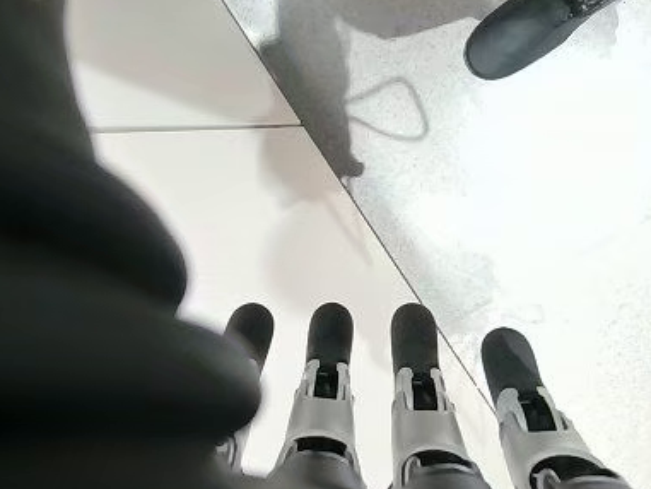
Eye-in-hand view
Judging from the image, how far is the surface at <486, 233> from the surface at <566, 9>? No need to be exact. roughly 0.24 m
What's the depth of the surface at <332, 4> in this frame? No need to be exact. roughly 0.63 m
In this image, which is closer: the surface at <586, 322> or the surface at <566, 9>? the surface at <566, 9>
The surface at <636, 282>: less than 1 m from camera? yes
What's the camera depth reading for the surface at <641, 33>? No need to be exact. roughly 0.55 m
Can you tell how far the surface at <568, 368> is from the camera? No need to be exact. roughly 0.64 m
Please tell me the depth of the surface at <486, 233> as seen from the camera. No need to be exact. roughly 0.63 m
